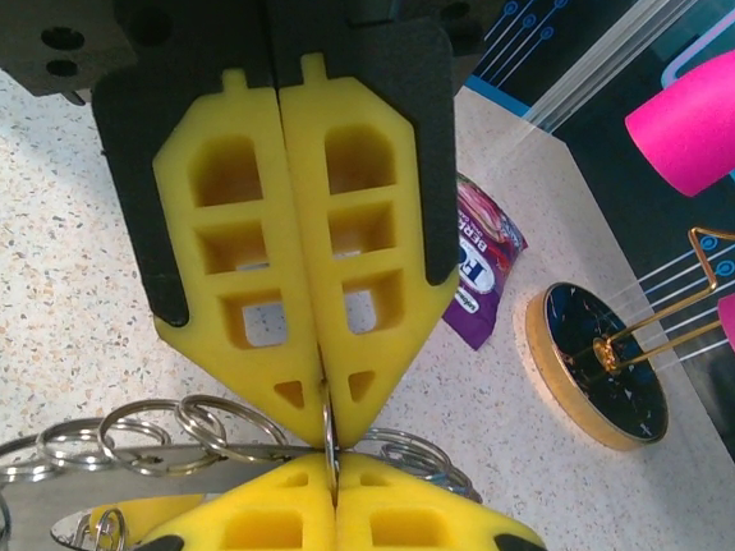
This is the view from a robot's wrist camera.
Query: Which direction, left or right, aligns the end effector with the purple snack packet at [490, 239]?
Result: Right.
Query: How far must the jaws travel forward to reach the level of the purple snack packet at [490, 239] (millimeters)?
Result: 325 mm.
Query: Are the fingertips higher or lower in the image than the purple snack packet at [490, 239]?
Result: Lower.
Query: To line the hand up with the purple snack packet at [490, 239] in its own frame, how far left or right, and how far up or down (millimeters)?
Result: Right: 131 mm, then down: 70 mm.
